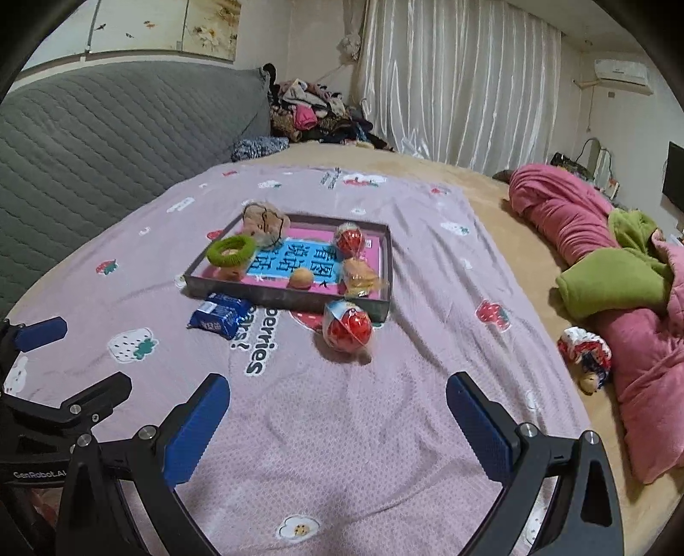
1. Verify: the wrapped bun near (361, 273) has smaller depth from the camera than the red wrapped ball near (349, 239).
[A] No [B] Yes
B
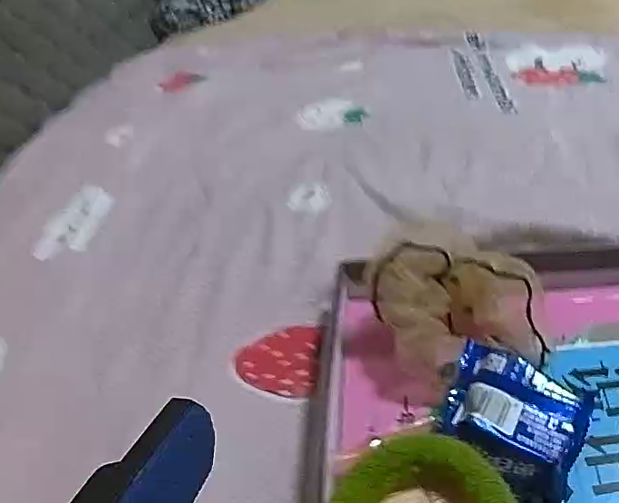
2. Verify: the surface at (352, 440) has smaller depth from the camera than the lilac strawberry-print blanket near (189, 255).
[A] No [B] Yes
B
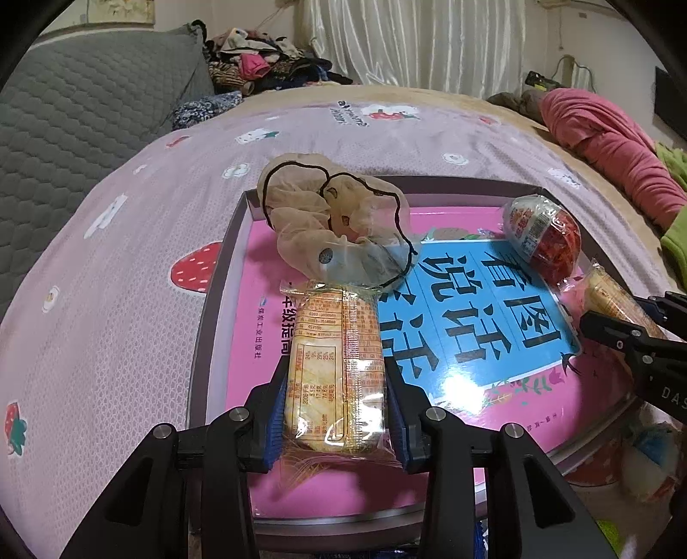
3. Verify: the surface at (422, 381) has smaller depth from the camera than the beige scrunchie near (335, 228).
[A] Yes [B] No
A
